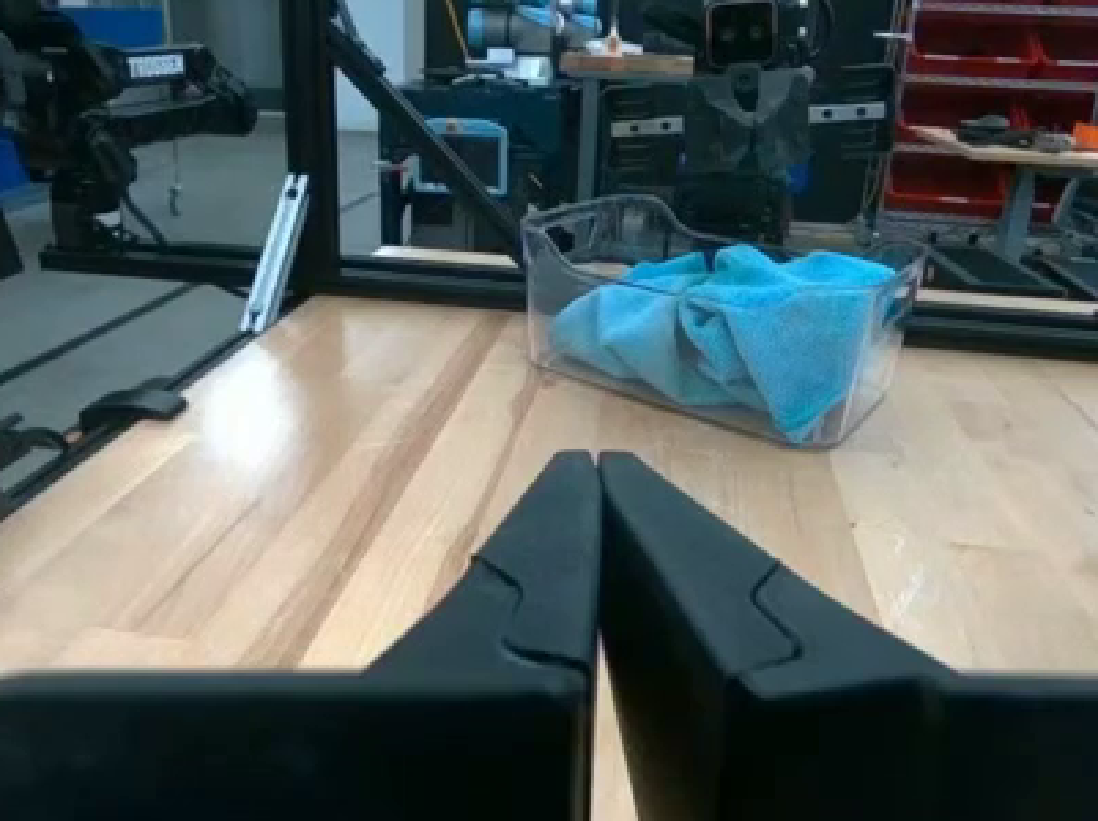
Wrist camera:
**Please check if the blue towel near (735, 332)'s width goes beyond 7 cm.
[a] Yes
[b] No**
[a]

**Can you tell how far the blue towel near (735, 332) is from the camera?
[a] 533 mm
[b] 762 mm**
[a]

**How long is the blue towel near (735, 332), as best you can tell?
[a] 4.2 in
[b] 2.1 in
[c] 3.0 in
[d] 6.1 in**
[d]

